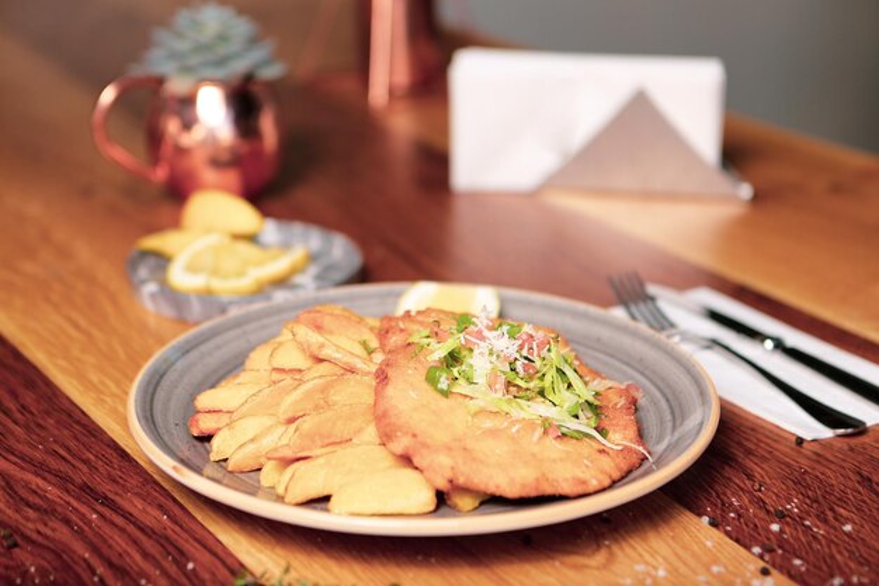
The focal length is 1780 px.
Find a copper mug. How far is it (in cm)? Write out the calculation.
Pixel: (198, 135)
Edge pixels: (91, 121), (277, 146)
Apparent span = √((277 - 91)² + (146 - 121)²) = 188 px
True span ≈ 12.0 cm
Distance from the camera = focal length · true span / apparent span = 1780 · 12.0 / 188 = 113.6 cm
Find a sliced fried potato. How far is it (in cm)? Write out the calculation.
Pixel: (336, 471)
Edge pixels: (285, 488), (402, 458)
Apparent span = √((402 - 285)² + (488 - 458)²) = 121 px
True span ≈ 4.9 cm
Distance from the camera = focal length · true span / apparent span = 1780 · 4.9 / 121 = 72.1 cm
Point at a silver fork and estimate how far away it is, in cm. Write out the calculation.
Pixel: (671, 332)
Edge pixels: (610, 281), (862, 430)
Apparent span = √((862 - 610)² + (430 - 281)²) = 293 px
True span ≈ 15.5 cm
Distance from the camera = focal length · true span / apparent span = 1780 · 15.5 / 293 = 94.2 cm
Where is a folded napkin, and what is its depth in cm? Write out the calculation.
Pixel: (587, 124)
Edge pixels: (452, 115), (722, 132)
Apparent span = √((722 - 452)² + (132 - 115)²) = 271 px
True span ≈ 17.7 cm
Distance from the camera = focal length · true span / apparent span = 1780 · 17.7 / 271 = 116.3 cm
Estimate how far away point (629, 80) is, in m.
1.163
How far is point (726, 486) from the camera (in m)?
0.790
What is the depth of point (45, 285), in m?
1.027
